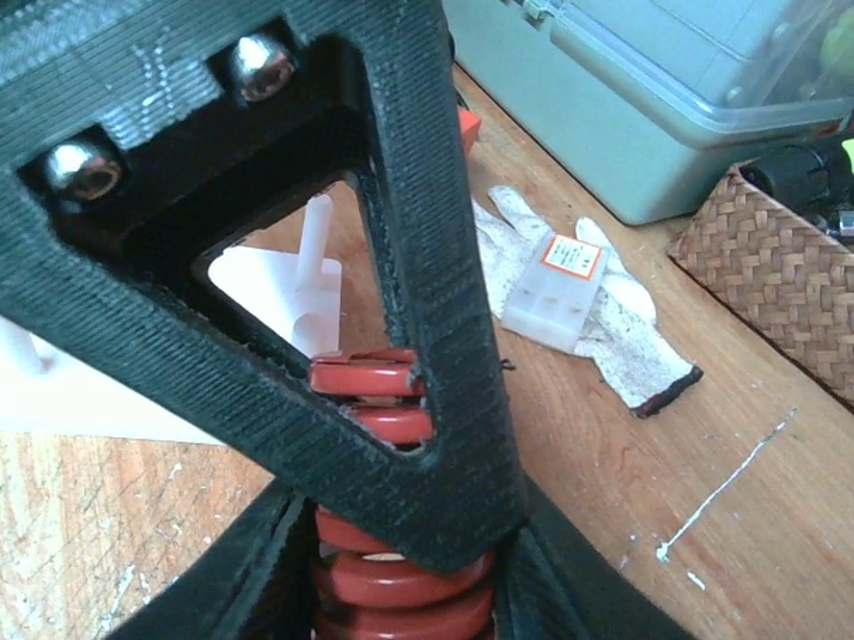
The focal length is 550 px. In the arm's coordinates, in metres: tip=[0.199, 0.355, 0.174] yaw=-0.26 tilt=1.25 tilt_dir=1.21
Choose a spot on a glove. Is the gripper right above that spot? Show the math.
Glove: at (643, 369)
Where the gripper would land: (404, 488)
Gap right in the picture ~ 0.196 m
Gap up in the picture ~ 0.167 m
Picture right, in the arm's axes = (cos(yaw), sin(yaw)) = (cos(-0.26), sin(-0.26)) = (0.966, -0.257)
Picture up, in the arm's axes = (-sin(yaw), cos(yaw)) = (0.257, 0.966)
Move = gap right * picture right + gap up * picture up = 0.196 * (0.966, -0.257) + 0.167 * (0.257, 0.966) = (0.232, 0.111) m
New position = tip + move = (0.199, 0.355) + (0.232, 0.111) = (0.431, 0.466) m
Distance to move = sqrt(0.232**2 + 0.111**2) = 0.257 m
Lined up (within 0.02 m)? 0.257 >= 0.02, so no
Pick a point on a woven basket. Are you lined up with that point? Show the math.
Woven basket: at (784, 274)
Where the gripper would land: (404, 488)
Gap right in the picture ~ 0.298 m
Gap up in the picture ~ 0.232 m
Picture right, in the arm's axes = (cos(yaw), sin(yaw)) = (cos(-0.26), sin(-0.26)) = (0.966, -0.257)
Picture up, in the arm's axes = (-sin(yaw), cos(yaw)) = (0.257, 0.966)
Move = gap right * picture right + gap up * picture up = 0.298 * (0.966, -0.257) + 0.232 * (0.257, 0.966) = (0.347, 0.148) m
New position = tip + move = (0.199, 0.355) + (0.347, 0.148) = (0.546, 0.503) m
Distance to move = sqrt(0.347**2 + 0.148**2) = 0.377 m
Lined up (within 0.02 m)? 0.377 >= 0.02, so no
